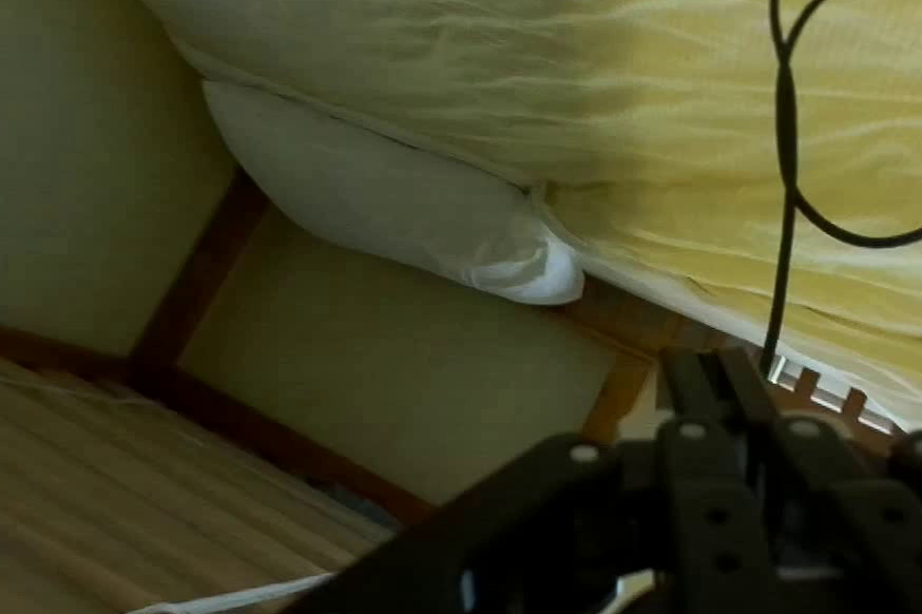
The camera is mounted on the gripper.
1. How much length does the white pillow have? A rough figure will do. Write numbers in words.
Sixty-four centimetres.
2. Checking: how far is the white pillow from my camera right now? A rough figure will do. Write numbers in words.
One hundred twenty-five centimetres.
